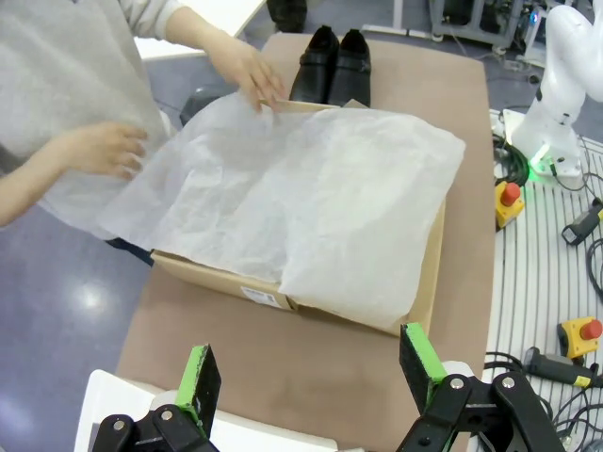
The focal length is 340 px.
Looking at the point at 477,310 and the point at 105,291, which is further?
the point at 105,291

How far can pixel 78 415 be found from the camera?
52.74 inches

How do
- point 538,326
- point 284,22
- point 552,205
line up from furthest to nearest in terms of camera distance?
point 284,22, point 552,205, point 538,326

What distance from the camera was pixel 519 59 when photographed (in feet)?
6.354

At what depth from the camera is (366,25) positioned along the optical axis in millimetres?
2228

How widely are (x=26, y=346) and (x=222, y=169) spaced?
6.634 feet

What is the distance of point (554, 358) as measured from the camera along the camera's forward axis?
1.688 ft

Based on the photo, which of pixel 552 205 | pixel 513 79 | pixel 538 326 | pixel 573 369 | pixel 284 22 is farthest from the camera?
pixel 284 22

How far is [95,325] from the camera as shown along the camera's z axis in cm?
153.2

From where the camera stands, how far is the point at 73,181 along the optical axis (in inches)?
20.60

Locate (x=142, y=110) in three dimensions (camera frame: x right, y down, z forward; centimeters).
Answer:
(-33.5, -27.0, 59.8)

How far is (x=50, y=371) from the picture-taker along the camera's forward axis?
1.447 meters

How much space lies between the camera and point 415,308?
0.512 metres

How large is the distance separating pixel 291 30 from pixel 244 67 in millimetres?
2151

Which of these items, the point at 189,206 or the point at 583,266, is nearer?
the point at 189,206

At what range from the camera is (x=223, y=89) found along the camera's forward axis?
4.882 feet

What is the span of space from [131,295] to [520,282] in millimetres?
1673

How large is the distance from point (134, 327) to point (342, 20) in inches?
105.45

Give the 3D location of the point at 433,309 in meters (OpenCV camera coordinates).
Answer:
(0.207, 0.108, 0.530)

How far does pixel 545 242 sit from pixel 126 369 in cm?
89.9

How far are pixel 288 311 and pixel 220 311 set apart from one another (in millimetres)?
118

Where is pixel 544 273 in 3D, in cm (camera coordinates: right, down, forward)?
(51.3, 6.4, 61.8)

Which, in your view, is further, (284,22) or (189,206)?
(284,22)
